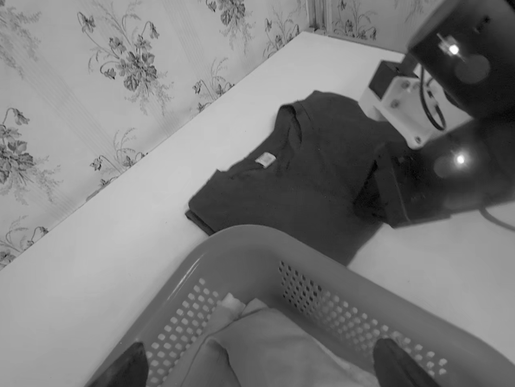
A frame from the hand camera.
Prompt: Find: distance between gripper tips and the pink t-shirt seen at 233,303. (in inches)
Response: 7.0 in

